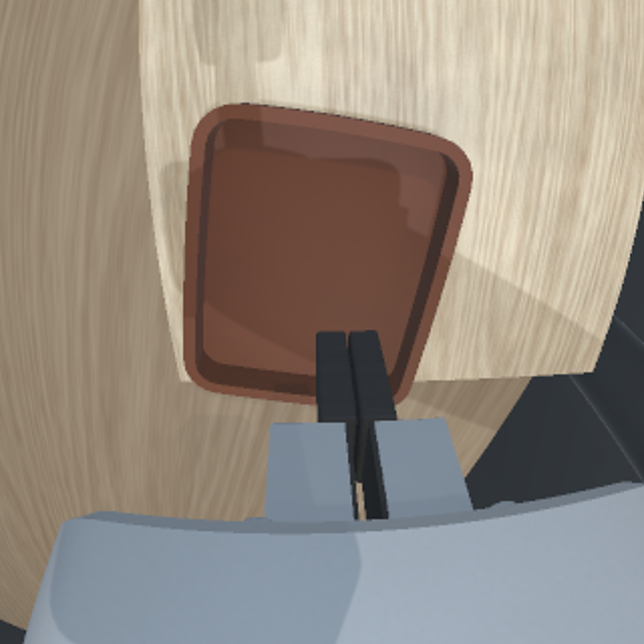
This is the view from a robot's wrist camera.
What's the spacing between the jaw tips and the tray seen at (312,244)? In inches, please. Number only.
Answer: 3.7
What's the spacing between the jaw tips and point (157,308)? In inches, please. Number only.
Answer: 5.5
What's the spacing between the jaw tips and point (29,459)? In inches, please. Number only.
Answer: 12.2
